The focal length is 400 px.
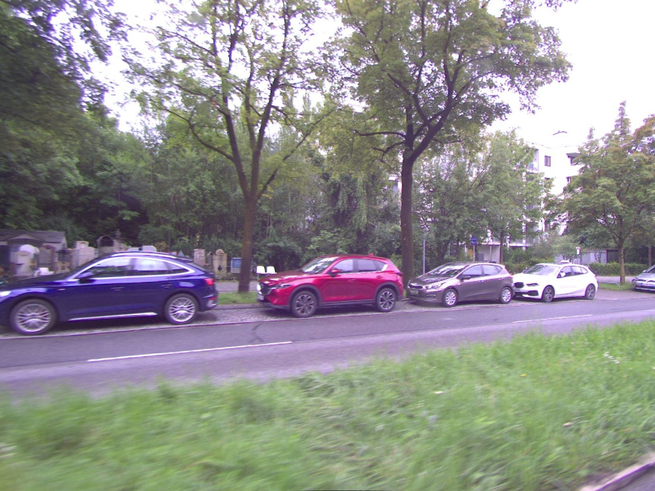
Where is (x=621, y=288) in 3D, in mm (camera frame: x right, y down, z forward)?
(14457, 2041, 19115)

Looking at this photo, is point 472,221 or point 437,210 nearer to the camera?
point 472,221

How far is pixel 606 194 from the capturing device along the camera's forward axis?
20.2m

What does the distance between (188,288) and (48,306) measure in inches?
108

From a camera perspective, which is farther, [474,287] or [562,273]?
[562,273]

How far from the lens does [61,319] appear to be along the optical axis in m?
9.15

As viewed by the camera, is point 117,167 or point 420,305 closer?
point 420,305

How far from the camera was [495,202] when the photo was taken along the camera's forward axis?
2207 centimetres

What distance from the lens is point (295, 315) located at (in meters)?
10.7

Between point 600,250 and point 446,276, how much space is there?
3771 centimetres

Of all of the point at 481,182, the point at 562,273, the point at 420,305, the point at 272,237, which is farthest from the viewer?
the point at 272,237

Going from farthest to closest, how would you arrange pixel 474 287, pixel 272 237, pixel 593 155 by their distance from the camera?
pixel 272 237
pixel 593 155
pixel 474 287

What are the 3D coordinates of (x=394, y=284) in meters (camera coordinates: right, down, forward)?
(2.08, 1.17, 12.33)

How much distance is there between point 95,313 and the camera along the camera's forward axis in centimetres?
975

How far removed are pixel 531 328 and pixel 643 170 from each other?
19.9 meters

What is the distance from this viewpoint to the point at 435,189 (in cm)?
2551

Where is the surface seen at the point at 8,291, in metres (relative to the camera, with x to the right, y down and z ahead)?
(-6.33, 0.89, 8.34)

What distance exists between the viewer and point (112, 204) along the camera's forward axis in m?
28.2

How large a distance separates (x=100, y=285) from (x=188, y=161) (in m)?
19.6

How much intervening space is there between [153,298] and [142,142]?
20.1m

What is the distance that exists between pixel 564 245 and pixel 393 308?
34154mm

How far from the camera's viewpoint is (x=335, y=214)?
95.3 feet

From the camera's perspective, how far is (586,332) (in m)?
5.50
